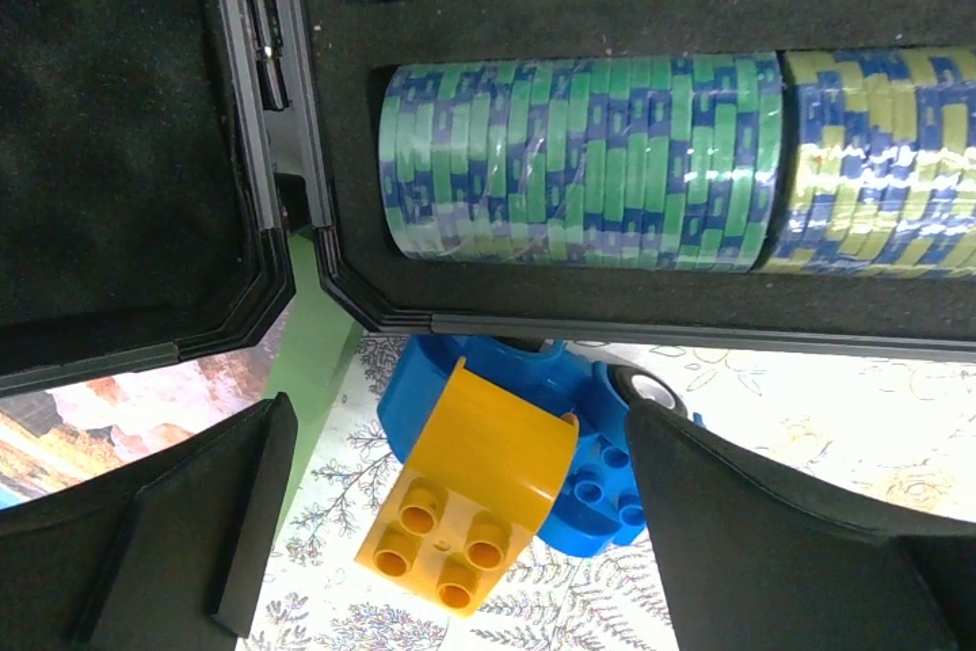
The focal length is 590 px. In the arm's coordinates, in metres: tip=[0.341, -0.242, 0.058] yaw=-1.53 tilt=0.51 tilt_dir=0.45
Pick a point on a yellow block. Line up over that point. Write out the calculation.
Yellow block: at (464, 511)
Where the gripper would land: (460, 405)
Error right in the image: about 0.008 m
Error up in the image: about -0.009 m
Image right, in the arm's axes = (cos(yaw), sin(yaw)) = (cos(-1.53), sin(-1.53)) = (0.041, -0.999)
Image up, in the arm's axes = (-sin(yaw), cos(yaw)) = (0.999, 0.041)
Move = error right * image right + error up * image up = 0.008 * (0.041, -0.999) + (-0.009) * (0.999, 0.041) = (-0.009, -0.008) m
New position = tip + move = (0.341, -0.242) + (-0.009, -0.008) = (0.332, -0.250) m
Length of the move = sqrt((-0.009)^2 + (-0.008)^2) = 0.012 m
Lined up before moving (within 0.02 m)? 0.012 < 0.02, so yes
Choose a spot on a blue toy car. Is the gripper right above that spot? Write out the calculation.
Blue toy car: at (572, 385)
Where the gripper would land: (460, 405)
Error right in the image: about 0.028 m
Error up in the image: about -0.005 m (as if seen from straight overhead; perspective puts the point's pixel above the landing spot)
Image right, in the arm's axes = (cos(yaw), sin(yaw)) = (cos(-1.53), sin(-1.53)) = (0.041, -0.999)
Image up, in the arm's axes = (-sin(yaw), cos(yaw)) = (0.999, 0.041)
Move = error right * image right + error up * image up = 0.028 * (0.041, -0.999) + (-0.005) * (0.999, 0.041) = (-0.004, -0.028) m
New position = tip + move = (0.341, -0.242) + (-0.004, -0.028) = (0.337, -0.270) m
Length of the move = sqrt((-0.004)^2 + (-0.028)^2) = 0.028 m
Lined up (within 0.02 m)? 0.028 >= 0.02, so no
